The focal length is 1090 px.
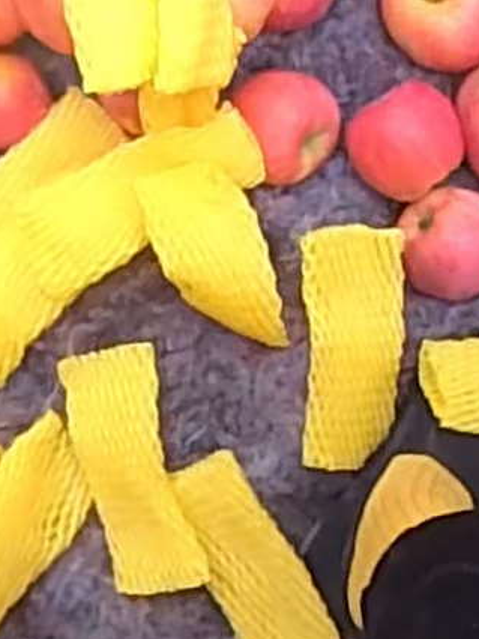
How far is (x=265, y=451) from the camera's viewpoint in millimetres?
697

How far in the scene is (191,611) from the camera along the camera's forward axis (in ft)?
2.27

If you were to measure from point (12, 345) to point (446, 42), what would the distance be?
31.8 centimetres

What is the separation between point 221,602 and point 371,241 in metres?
0.23

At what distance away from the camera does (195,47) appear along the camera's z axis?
1.701 feet

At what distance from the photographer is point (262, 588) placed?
0.67 m

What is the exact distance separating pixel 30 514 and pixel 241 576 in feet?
0.43

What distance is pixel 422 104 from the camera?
64.4cm

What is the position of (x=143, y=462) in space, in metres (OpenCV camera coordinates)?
(-0.057, 0.083, 0.660)

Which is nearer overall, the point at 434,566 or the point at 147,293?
the point at 434,566

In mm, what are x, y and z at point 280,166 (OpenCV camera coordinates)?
(24, -92, 648)

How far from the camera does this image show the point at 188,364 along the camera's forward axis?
2.276ft

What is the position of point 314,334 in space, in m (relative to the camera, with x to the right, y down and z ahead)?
(0.045, 0.009, 0.658)

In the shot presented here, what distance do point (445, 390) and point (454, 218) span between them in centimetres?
10.3

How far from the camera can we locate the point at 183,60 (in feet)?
1.70

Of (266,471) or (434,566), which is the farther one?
(266,471)

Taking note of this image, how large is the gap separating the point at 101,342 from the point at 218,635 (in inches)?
7.57

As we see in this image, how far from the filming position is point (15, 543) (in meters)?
0.64

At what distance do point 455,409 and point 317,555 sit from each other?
12.8 cm

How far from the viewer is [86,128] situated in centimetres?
67.0

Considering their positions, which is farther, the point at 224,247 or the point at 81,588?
the point at 81,588
